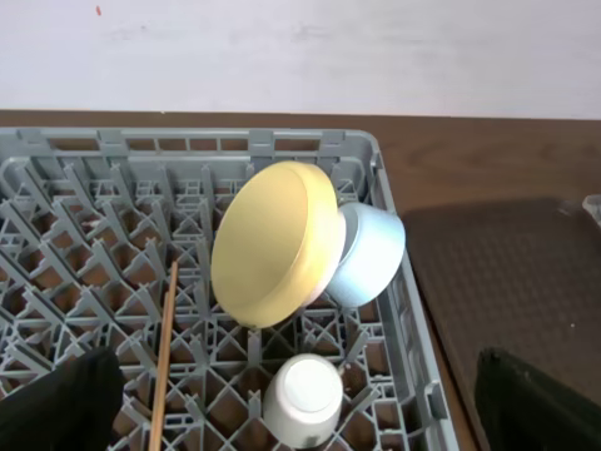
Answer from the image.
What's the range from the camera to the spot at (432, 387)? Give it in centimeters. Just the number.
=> 36.6
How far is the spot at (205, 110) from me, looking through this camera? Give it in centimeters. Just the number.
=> 67.2
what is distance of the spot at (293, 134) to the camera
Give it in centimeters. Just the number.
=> 52.4
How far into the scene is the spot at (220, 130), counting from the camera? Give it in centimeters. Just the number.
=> 51.2
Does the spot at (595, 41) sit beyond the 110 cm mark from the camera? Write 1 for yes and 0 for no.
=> 0
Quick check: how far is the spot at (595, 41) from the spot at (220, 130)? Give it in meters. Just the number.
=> 0.600
